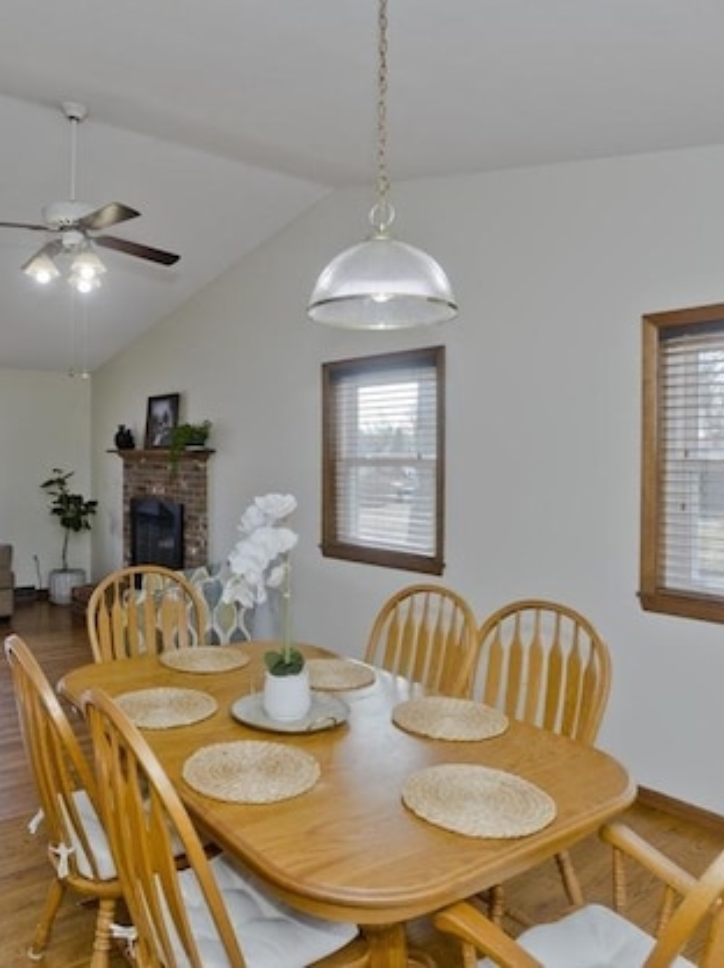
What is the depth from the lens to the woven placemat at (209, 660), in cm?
252.5
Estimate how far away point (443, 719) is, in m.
1.986
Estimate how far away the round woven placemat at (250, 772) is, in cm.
163.9
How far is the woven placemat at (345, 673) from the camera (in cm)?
236.5
